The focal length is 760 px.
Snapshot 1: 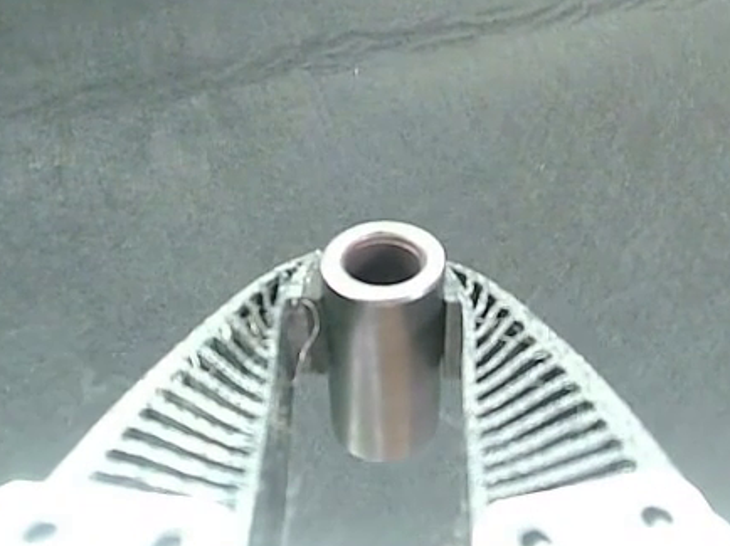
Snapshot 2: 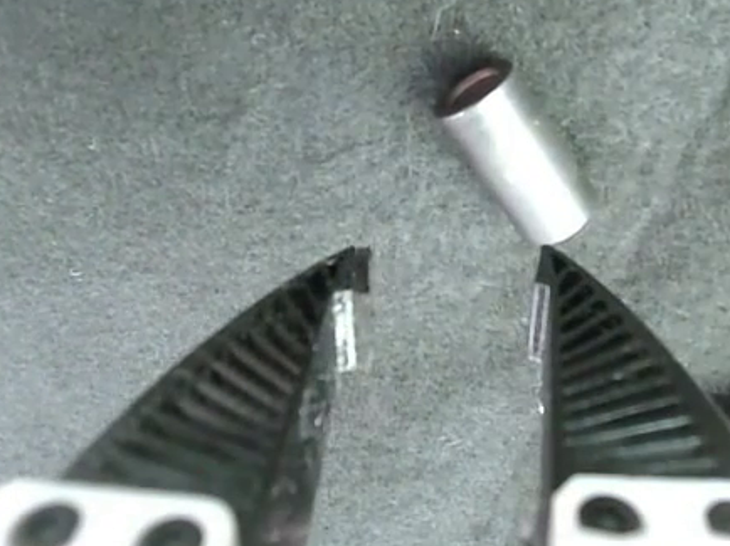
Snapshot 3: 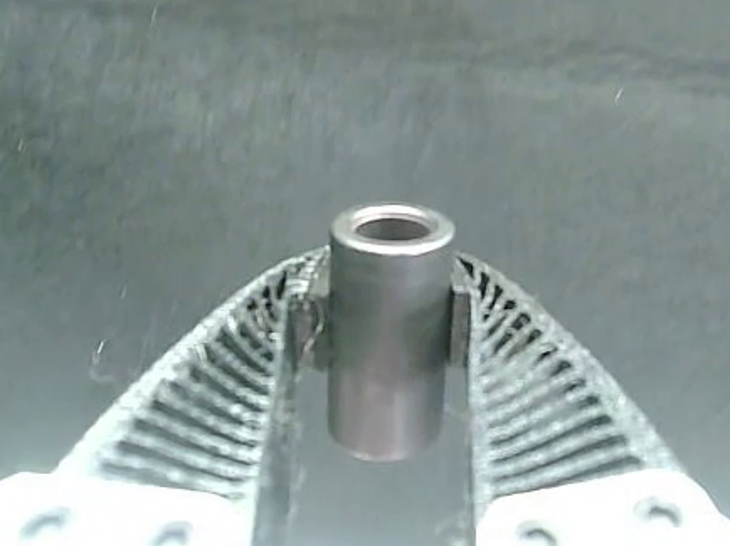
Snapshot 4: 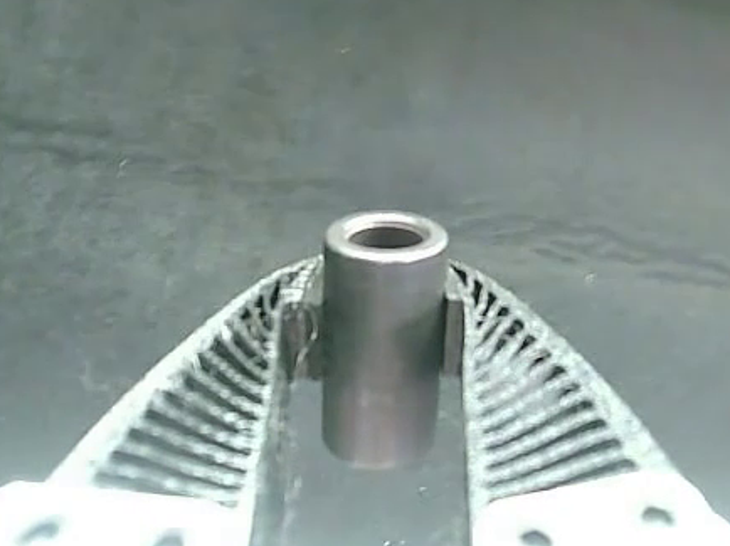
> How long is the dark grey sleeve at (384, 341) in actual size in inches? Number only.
1.7
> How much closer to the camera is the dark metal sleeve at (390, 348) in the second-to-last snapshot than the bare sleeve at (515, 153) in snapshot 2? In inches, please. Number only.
1.1
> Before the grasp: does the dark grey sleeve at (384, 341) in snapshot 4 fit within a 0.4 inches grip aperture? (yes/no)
no
